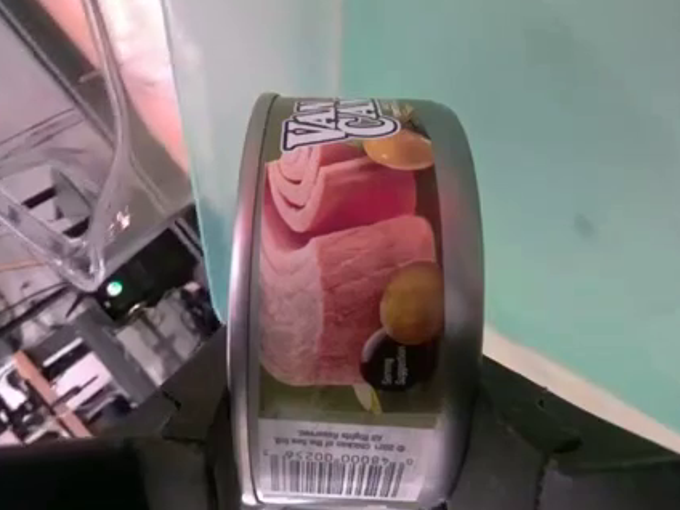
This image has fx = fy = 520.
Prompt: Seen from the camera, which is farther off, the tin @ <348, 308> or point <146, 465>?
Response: The tin @ <348, 308>

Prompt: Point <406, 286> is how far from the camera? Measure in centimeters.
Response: Roughly 7.6 cm

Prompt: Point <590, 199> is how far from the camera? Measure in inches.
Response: Roughly 6.2 in

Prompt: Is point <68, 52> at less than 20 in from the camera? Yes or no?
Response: Yes

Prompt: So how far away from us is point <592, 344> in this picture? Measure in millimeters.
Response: Roughly 185 mm

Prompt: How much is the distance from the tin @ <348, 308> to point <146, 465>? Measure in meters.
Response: Roughly 0.041 m

